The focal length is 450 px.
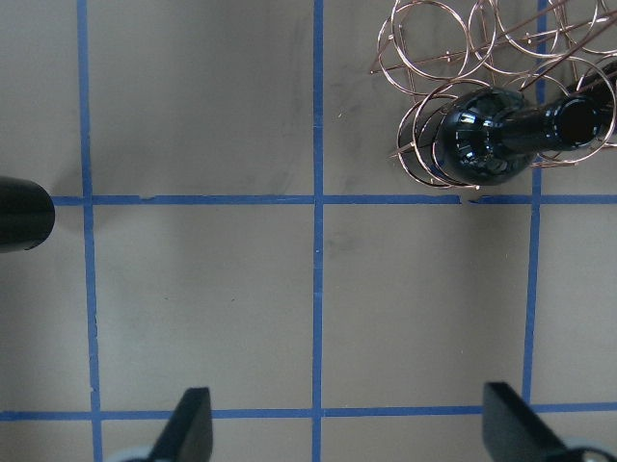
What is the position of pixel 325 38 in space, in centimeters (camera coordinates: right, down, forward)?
(1.2, -19.7, 46.2)

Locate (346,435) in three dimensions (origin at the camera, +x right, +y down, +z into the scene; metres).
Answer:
(0.037, 0.235, 0.503)

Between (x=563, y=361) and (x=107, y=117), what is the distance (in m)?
0.565

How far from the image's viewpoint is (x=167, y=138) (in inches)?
18.35

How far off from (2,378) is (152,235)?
0.232m

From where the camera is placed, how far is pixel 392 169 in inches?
18.76

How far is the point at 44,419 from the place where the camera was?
1.610 ft

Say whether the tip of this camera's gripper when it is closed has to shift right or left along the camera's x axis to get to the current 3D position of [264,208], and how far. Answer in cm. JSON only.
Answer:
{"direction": "left", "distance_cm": 6.4}

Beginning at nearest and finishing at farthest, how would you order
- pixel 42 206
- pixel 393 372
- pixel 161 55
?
1. pixel 42 206
2. pixel 161 55
3. pixel 393 372

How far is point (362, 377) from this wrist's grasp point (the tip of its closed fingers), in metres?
0.357

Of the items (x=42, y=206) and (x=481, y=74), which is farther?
(x=481, y=74)

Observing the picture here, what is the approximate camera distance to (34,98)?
1.504 feet

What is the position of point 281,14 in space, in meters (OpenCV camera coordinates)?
(-0.033, -0.220, 0.458)

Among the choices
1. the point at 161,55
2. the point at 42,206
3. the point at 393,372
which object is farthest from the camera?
the point at 393,372

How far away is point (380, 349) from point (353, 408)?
0.074 m

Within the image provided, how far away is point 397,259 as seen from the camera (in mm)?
485

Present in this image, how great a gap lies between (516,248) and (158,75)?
1.391 feet

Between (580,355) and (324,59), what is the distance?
17.13 inches

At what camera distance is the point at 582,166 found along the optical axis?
0.483m

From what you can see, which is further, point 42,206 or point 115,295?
point 115,295

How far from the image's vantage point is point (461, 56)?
466mm

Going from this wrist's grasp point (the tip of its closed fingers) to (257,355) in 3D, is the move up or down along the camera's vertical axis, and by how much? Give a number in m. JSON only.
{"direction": "down", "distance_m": 0.081}

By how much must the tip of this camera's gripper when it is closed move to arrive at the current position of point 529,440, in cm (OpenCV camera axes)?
(4.5, -0.5, -4.6)

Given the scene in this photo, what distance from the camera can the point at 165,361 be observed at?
48.8cm

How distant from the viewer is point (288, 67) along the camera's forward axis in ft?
1.520

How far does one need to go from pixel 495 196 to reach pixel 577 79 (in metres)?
0.152
